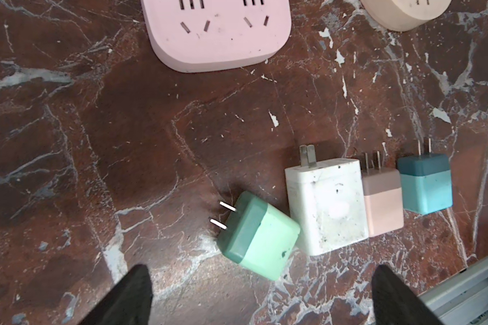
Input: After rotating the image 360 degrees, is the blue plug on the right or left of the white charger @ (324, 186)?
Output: right
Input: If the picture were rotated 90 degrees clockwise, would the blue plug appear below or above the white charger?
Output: below
